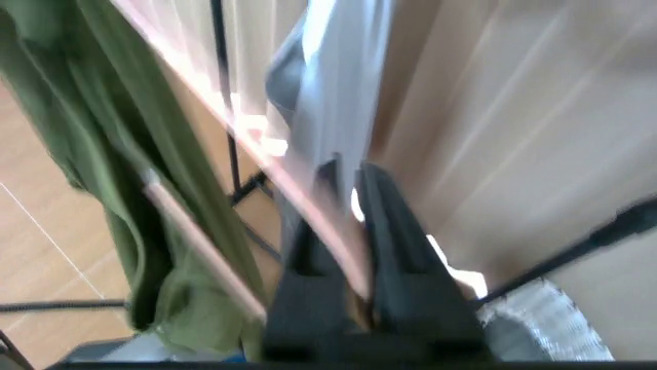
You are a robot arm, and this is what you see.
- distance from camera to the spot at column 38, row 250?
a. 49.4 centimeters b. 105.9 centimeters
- b.
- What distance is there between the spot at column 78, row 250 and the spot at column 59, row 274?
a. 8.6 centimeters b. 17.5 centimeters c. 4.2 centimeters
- a.
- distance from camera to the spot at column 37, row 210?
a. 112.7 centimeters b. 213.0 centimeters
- a.
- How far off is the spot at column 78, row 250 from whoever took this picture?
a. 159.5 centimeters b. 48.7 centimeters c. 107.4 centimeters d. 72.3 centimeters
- c.
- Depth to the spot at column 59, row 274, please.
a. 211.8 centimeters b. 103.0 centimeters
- b.
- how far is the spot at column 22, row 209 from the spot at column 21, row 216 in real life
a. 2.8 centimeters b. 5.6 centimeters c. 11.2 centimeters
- a.
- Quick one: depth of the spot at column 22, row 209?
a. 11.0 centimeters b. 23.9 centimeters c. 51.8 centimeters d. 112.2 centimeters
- d.
